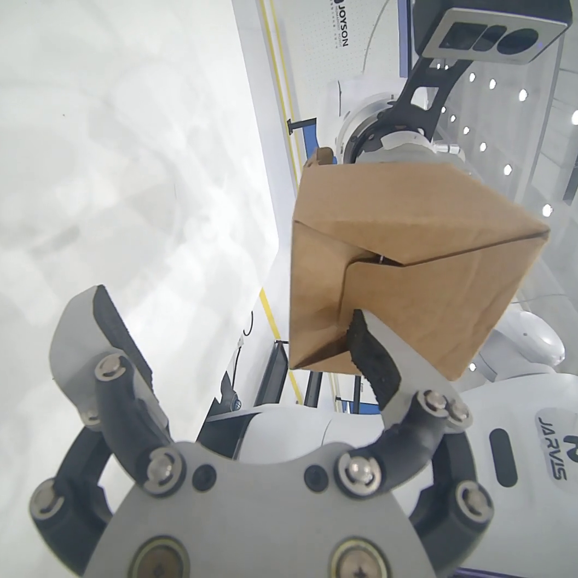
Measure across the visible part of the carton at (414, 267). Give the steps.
True span ≈ 8.3 cm
Edges: (291, 260), (525, 274)
Span in pixels = √((525 − 291)² + (274 − 260)²) = 234 px
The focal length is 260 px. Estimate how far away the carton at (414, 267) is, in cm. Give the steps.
Distance = focal length × true span / span in pixels = 260 × 8.3 / 234 = 9.2 cm
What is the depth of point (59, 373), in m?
0.075
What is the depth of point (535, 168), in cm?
378.5
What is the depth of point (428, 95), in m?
0.192
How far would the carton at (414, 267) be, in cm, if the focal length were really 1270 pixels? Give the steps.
Distance = focal length × true span / span in pixels = 1270 × 8.3 / 234 = 45.0 cm
